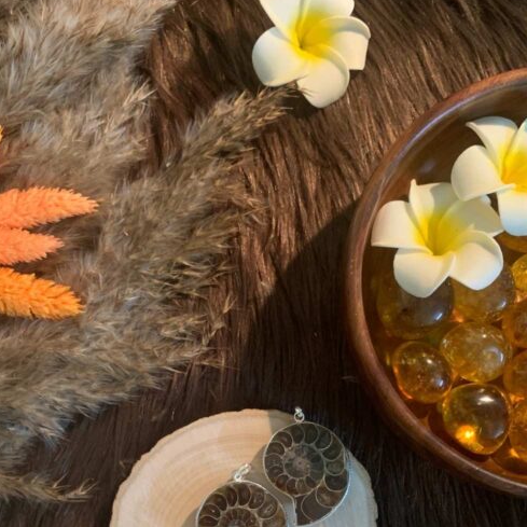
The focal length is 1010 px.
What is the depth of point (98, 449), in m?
0.40
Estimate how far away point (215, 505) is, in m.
0.39
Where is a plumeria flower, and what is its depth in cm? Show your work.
Position in the image: (440, 239)
Opposite edges: (375, 222), (502, 255)
Apparent size = √((502 - 375)² + (255 - 222)²) = 131 px
Actual size ≈ 4.6 cm
Distance = focal length · actual size / apparent size = 1010 · 4.6 / 131 = 35.5 cm
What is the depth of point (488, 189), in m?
0.35
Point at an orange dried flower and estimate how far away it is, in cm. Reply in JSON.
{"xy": [27, 208], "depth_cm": 37.4}
